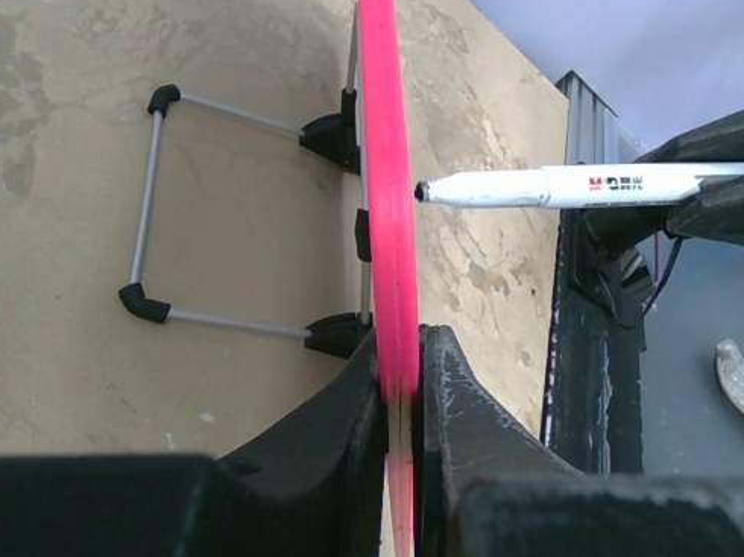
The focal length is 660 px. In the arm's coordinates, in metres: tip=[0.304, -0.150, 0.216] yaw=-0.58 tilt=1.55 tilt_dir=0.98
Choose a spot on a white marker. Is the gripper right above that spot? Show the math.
White marker: pixel (589, 185)
Spot straight below the gripper: (114, 543)
Error right in the image ≈ 0.017 m
Error up in the image ≈ 0.028 m
Image right, in the arm's axes = (cos(yaw), sin(yaw)) = (cos(-0.58), sin(-0.58)) = (0.836, -0.548)
Image up, in the arm's axes = (-sin(yaw), cos(yaw)) = (0.548, 0.836)
Move = error right × image right + error up × image up = 0.017 × (0.836, -0.548) + 0.028 × (0.548, 0.836) = (0.030, 0.014) m
Goal = tip + move = (0.304, -0.150) + (0.030, 0.014) = (0.334, -0.136) m
Distance to move = √(0.030² + 0.014²) = 0.033 m
Lined up (within 0.02 m)? 0.033 ≥ 0.02, so no
